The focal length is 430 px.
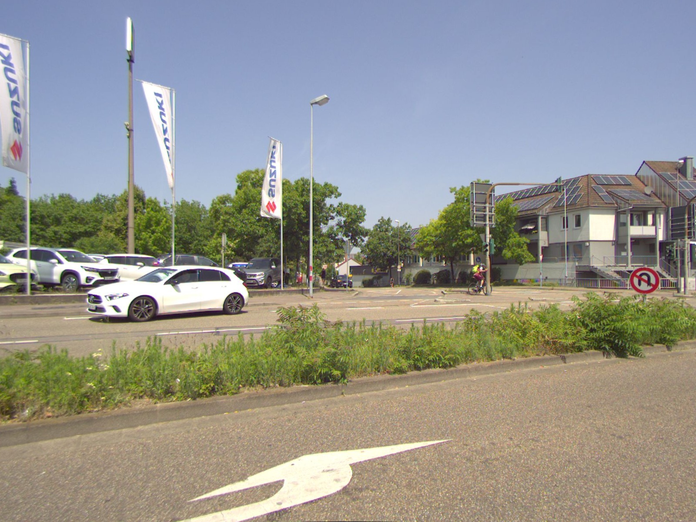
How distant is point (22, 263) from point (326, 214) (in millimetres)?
20267

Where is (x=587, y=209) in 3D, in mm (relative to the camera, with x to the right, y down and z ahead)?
(23978, -4945, 42812)

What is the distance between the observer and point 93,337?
26.8 ft

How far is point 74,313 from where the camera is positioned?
11721mm

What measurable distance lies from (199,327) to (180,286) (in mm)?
2472

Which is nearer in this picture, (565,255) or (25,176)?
(25,176)

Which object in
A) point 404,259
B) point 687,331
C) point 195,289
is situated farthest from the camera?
point 404,259

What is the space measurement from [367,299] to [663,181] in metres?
41.0

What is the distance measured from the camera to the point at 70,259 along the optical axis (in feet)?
51.1

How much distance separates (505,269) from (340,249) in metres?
28.8

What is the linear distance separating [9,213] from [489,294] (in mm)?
65551

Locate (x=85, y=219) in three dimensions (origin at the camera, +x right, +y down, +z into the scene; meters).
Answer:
(-38.36, -5.88, 62.78)

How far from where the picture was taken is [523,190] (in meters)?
54.1

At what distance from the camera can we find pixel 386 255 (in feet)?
236

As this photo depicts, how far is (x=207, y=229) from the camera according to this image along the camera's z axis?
7862cm

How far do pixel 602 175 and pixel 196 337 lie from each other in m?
49.4

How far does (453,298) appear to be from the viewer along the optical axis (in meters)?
19.0

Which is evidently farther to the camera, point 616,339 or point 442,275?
point 442,275

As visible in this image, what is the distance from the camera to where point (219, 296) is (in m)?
12.6

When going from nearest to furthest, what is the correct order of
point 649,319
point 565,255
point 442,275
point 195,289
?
point 649,319, point 195,289, point 565,255, point 442,275

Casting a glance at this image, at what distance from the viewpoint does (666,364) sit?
6786 mm

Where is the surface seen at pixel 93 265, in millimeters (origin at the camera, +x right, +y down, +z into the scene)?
(-9258, 156, 15634)

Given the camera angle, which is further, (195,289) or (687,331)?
(195,289)
